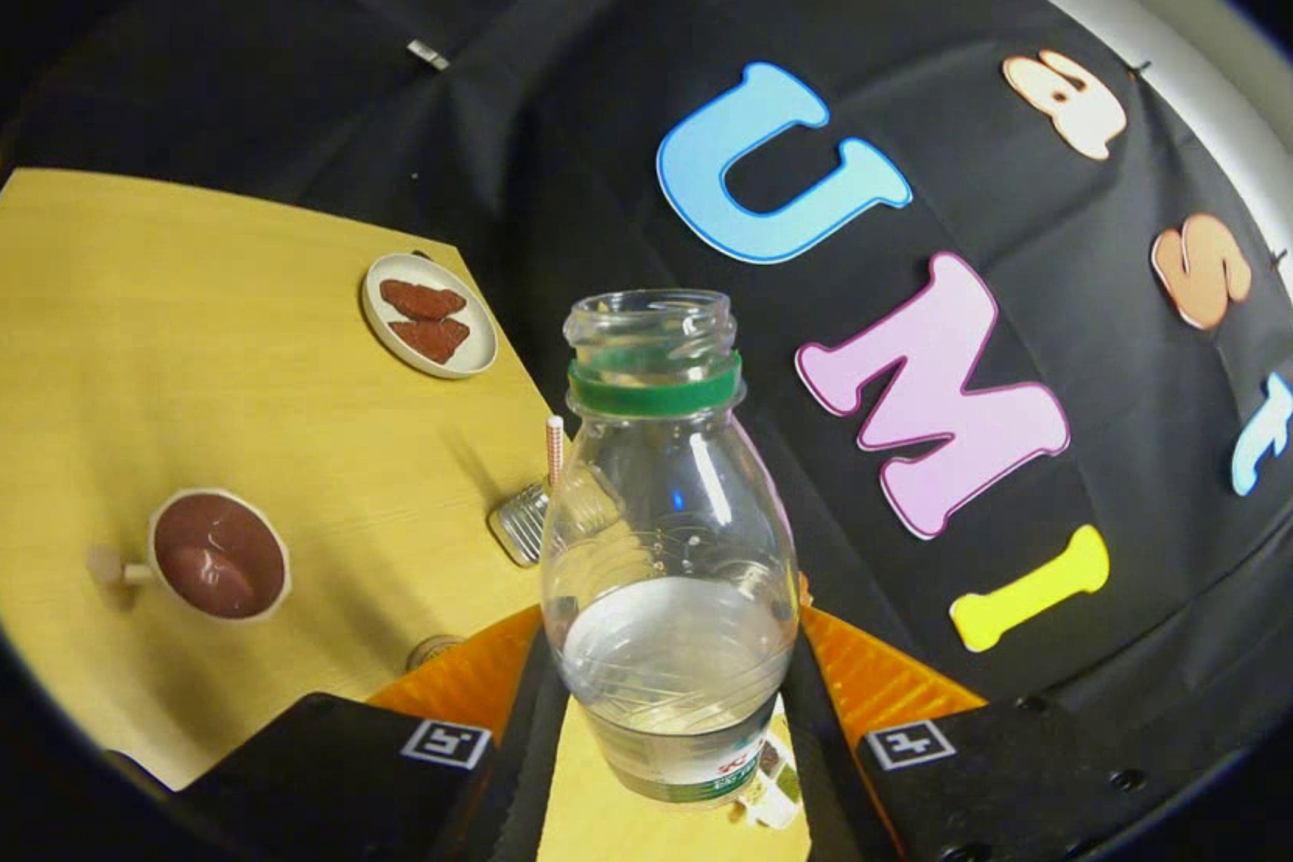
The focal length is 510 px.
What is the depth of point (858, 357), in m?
0.64
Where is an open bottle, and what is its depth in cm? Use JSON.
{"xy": [668, 556], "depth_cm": 9.1}
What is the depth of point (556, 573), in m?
0.10
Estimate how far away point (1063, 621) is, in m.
0.60
